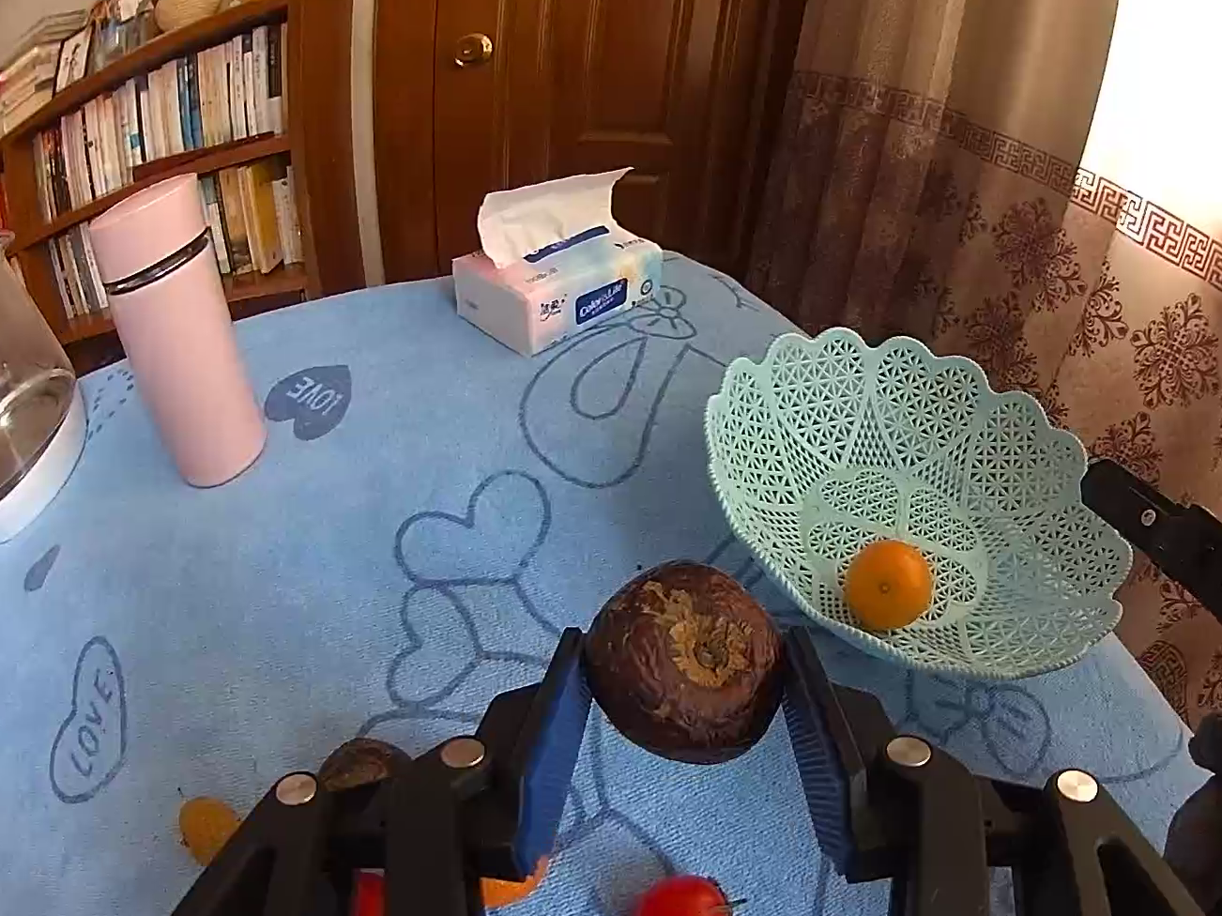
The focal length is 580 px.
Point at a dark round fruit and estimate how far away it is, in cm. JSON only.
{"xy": [682, 652], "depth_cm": 10.6}
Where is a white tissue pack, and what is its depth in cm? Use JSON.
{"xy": [557, 267], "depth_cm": 34.9}
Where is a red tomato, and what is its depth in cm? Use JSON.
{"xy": [682, 915], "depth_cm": 13.4}
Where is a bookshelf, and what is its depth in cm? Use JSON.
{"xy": [323, 186], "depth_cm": 76.6}
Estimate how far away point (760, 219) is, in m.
0.996
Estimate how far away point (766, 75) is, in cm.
91.8
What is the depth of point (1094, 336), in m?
0.490
